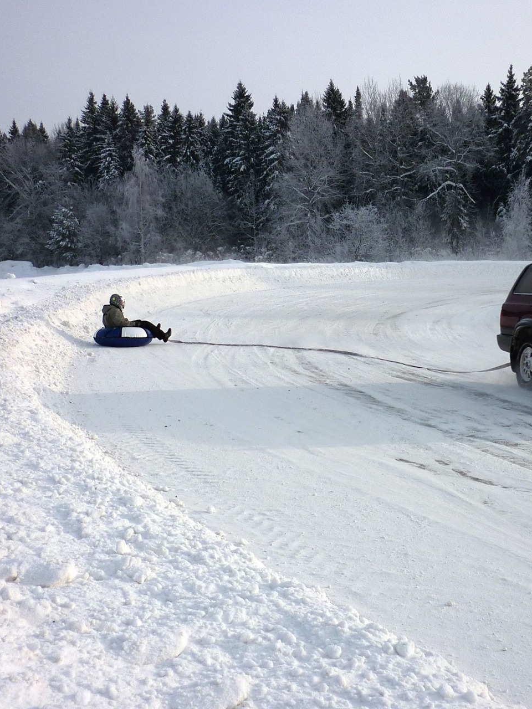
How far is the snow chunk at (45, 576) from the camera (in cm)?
402.7
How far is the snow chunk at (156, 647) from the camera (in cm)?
341.2
